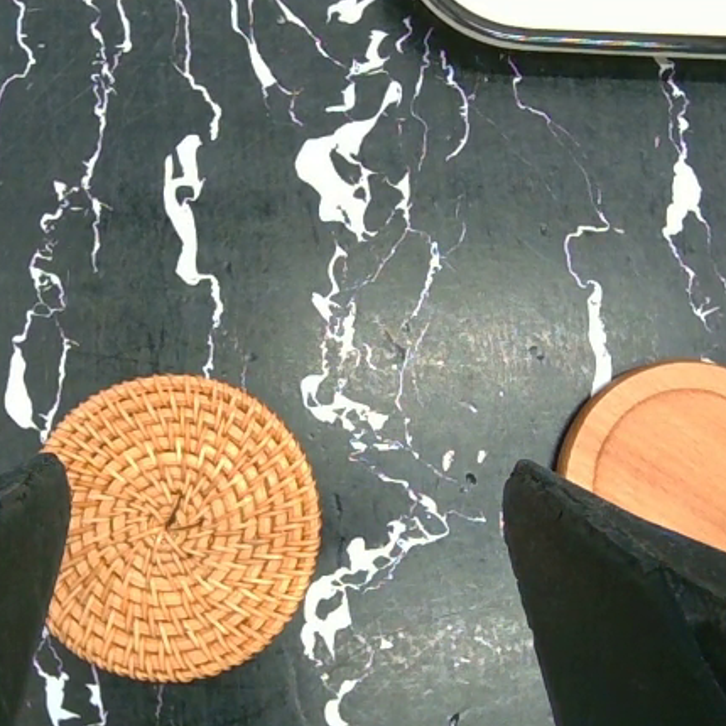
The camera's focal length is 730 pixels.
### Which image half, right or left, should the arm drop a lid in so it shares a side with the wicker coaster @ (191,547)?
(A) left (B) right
A

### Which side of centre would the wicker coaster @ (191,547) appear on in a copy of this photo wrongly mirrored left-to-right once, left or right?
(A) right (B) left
A

